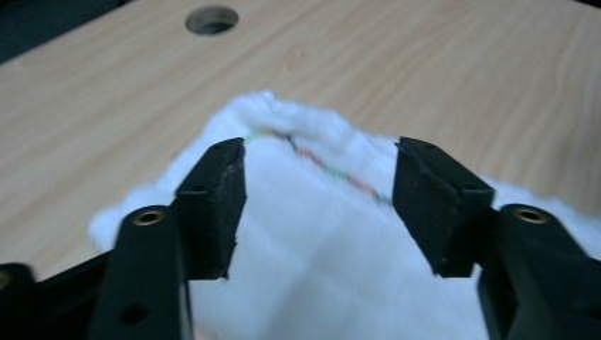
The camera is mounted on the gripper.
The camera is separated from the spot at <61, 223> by 0.174 metres.
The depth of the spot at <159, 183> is 0.188 metres.
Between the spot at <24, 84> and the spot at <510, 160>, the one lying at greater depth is the spot at <24, 84>.
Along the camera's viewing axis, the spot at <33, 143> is 0.205 metres out.
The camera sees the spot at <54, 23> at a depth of 1.425 metres.
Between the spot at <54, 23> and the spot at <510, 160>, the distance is 1.900 metres.
